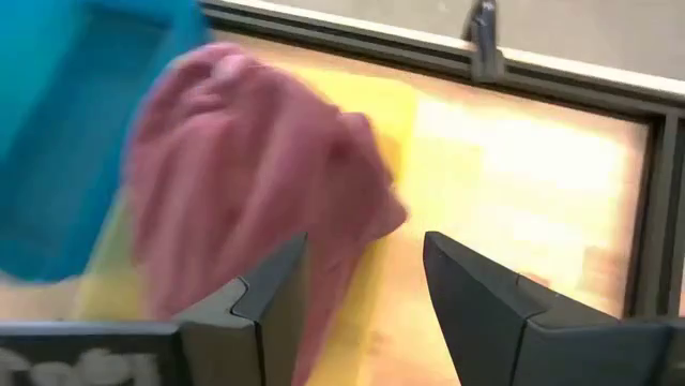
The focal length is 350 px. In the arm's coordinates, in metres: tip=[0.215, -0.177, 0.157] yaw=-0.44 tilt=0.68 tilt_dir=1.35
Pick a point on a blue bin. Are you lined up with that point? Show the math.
Blue bin: pixel (89, 48)
Going straight down, the gripper lands at: (393, 283)
Offset right in the image ~ -0.327 m
Offset up in the image ~ 0.253 m
Image right, in the arm's axes = (cos(yaw), sin(yaw)) = (cos(-0.44), sin(-0.44)) = (0.905, -0.426)
Image up, in the arm's axes = (-sin(yaw), cos(yaw)) = (0.426, 0.905)
Move = offset right * image right + offset up * image up = -0.327 * (0.905, -0.426) + 0.253 * (0.426, 0.905) = (-0.188, 0.368) m
Goal = tip + move = (0.215, -0.177) + (-0.188, 0.368) = (0.027, 0.191) m
Distance to move = sqrt((-0.188)**2 + 0.368**2) = 0.413 m
Lined up (within 0.02 m)? 0.413 >= 0.02, so no
